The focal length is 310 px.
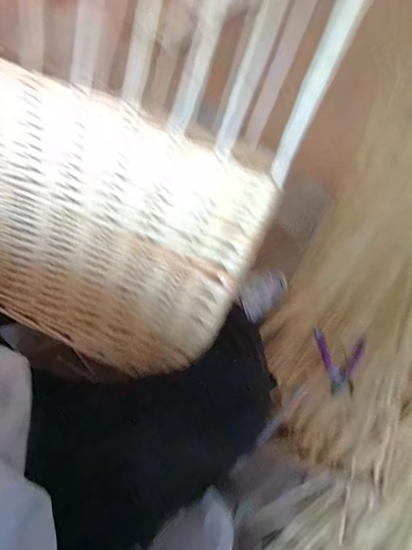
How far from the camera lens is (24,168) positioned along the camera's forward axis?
370 millimetres

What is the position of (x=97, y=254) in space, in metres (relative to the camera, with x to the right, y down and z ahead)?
(-0.133, -0.025, 0.385)

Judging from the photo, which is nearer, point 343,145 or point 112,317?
point 112,317

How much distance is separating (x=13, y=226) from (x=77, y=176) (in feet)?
0.420

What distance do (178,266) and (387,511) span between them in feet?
2.048

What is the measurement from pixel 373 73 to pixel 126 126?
1064mm

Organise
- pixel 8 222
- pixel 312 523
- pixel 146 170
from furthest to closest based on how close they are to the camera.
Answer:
1. pixel 312 523
2. pixel 8 222
3. pixel 146 170

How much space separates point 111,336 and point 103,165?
0.222 meters

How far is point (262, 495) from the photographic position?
62.2 centimetres

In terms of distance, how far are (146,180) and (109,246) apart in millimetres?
96

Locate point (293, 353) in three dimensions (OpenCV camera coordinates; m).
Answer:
(0.199, 0.180, 0.704)

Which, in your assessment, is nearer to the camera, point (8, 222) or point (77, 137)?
point (77, 137)

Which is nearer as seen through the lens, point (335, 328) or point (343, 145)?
point (335, 328)

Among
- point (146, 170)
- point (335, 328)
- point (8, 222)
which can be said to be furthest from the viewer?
point (335, 328)

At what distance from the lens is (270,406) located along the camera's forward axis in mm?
630

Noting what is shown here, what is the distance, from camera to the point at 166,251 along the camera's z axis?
1.168 ft

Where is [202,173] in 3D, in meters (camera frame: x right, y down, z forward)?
(-0.003, -0.101, 0.310)

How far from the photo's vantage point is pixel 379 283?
751 millimetres

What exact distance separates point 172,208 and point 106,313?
0.176 metres

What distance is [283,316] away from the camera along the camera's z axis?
729mm

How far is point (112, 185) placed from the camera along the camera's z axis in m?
0.341

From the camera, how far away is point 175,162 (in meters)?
0.314

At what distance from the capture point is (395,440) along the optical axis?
0.606 m
